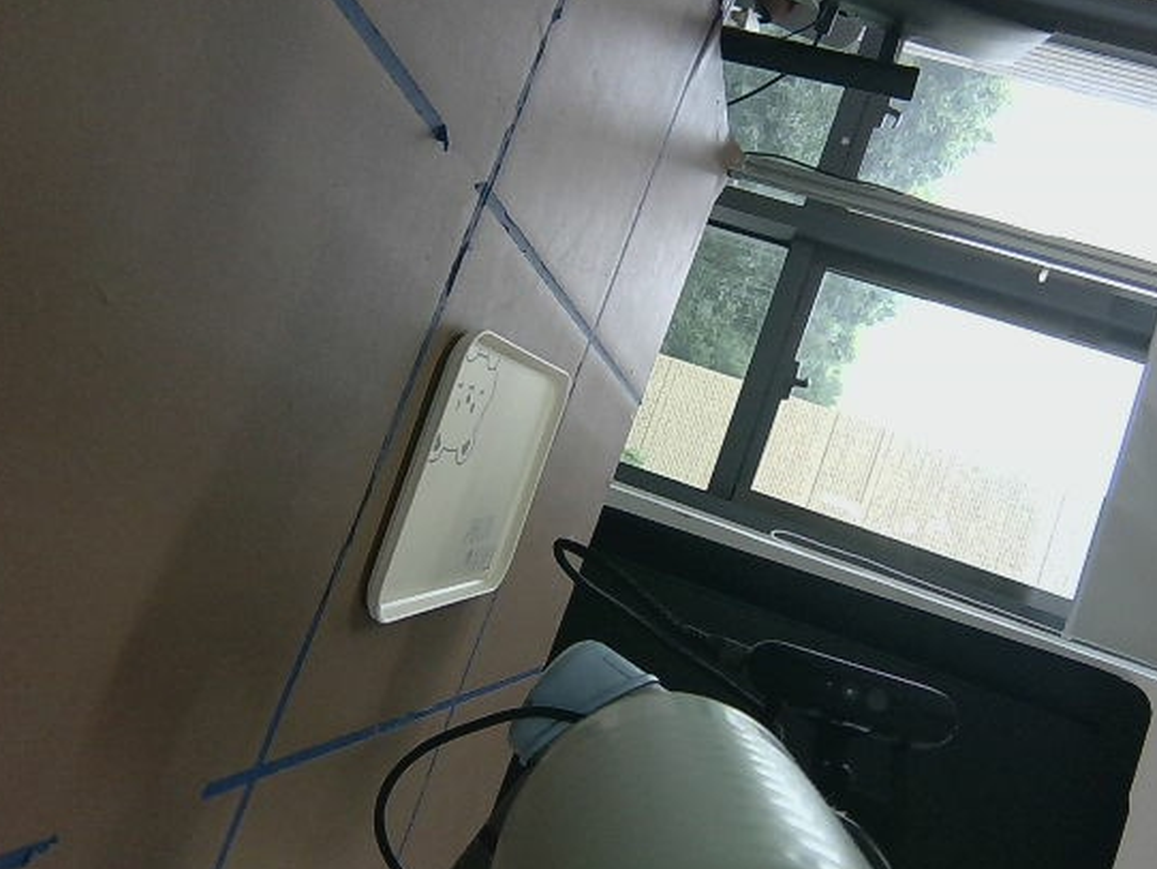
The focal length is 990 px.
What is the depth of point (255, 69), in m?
0.402
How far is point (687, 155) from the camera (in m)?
1.213
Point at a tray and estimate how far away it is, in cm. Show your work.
Pixel: (499, 403)
Edges: (425, 610), (518, 348)
Apparent size = sqrt((518 - 425)^2 + (610 - 348)^2) = 278 px
Real size: about 22.3 cm
Depth = focal length * real size / apparent size = 990 * 22.3 / 278 = 79.4 cm
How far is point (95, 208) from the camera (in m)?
0.346
